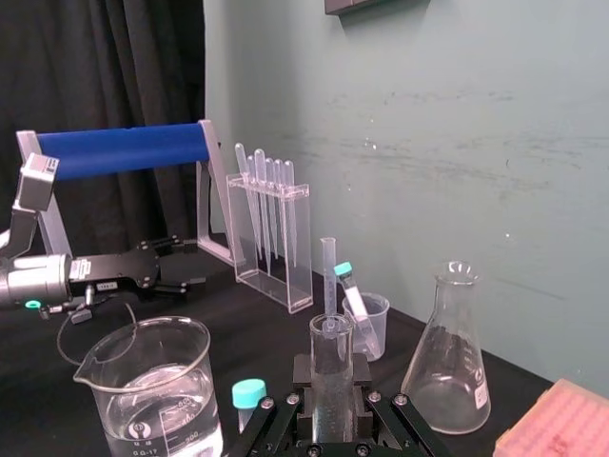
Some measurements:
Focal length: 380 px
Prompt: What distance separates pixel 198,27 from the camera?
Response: 1.153 meters.

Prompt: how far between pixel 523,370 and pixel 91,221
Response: 1.180 meters.

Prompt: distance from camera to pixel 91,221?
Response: 1.146 meters.

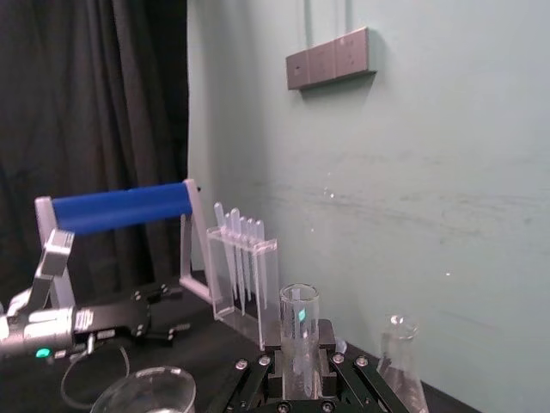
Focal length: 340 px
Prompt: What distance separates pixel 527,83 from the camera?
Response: 0.554 meters.

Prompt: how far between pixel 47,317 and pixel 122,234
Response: 0.721 meters.

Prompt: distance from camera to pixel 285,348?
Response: 0.150 meters.

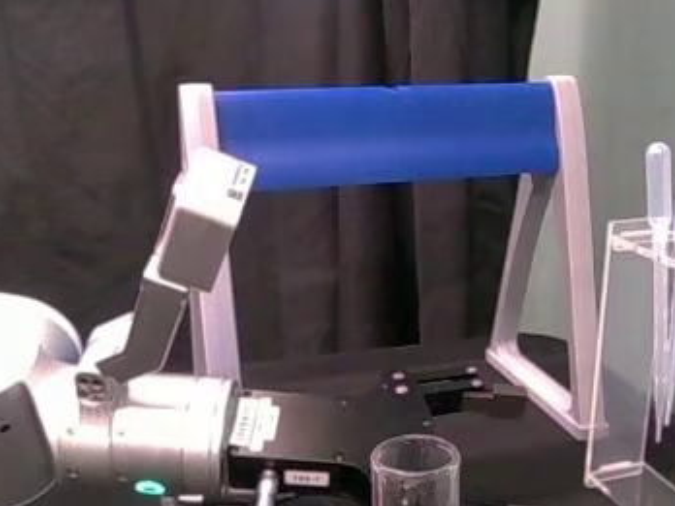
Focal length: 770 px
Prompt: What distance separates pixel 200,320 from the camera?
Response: 0.535 meters.

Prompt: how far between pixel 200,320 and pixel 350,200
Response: 0.561 meters.

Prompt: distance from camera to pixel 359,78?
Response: 1.047 meters.

